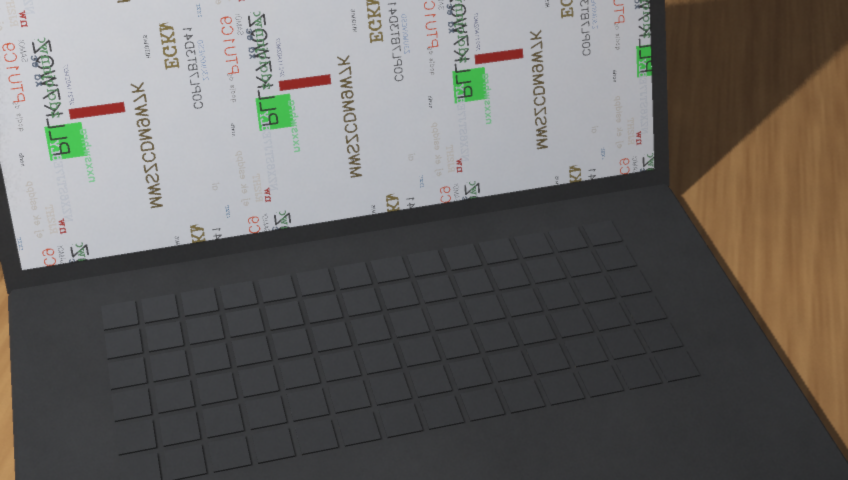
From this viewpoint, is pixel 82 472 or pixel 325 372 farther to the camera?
pixel 325 372

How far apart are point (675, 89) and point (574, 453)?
0.305m

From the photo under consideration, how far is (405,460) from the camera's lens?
53.7 centimetres

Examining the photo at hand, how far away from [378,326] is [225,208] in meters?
0.100

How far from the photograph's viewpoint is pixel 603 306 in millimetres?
608

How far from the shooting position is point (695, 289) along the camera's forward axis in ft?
2.034

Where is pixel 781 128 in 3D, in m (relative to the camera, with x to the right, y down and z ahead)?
(0.212, -0.066, 0.741)

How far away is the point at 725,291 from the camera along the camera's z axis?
62.0 cm

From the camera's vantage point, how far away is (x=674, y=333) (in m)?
0.596

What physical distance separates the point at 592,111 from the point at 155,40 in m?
0.228

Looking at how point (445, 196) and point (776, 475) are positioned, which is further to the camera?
point (445, 196)

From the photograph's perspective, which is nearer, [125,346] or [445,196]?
[125,346]

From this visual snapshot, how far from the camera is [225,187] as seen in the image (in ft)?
2.031

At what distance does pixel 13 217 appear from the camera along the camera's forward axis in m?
0.597

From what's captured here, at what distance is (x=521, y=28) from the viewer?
63.4cm

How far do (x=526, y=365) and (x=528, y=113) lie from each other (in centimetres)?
14.3

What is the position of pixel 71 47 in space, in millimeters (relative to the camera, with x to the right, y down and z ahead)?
(-164, -90, 581)
